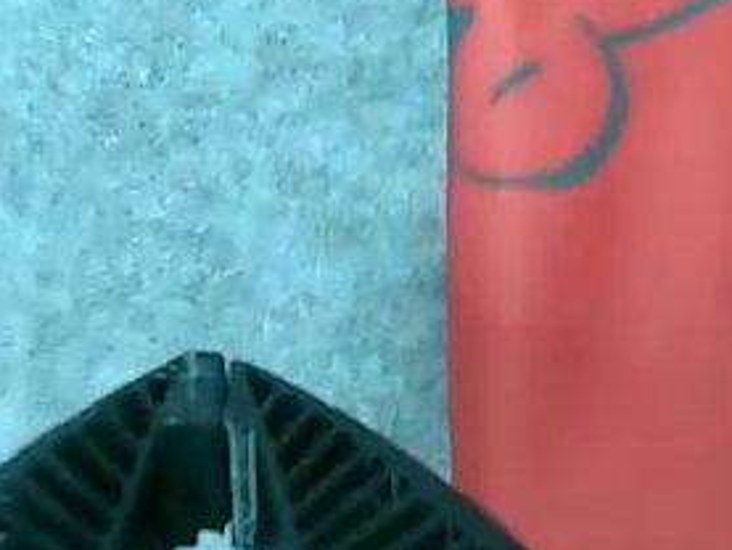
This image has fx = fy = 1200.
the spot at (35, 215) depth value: 167 mm.
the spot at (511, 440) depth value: 160 mm.
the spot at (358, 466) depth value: 110 mm.
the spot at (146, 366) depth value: 167 mm.
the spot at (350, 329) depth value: 168 mm.
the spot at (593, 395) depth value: 160 mm.
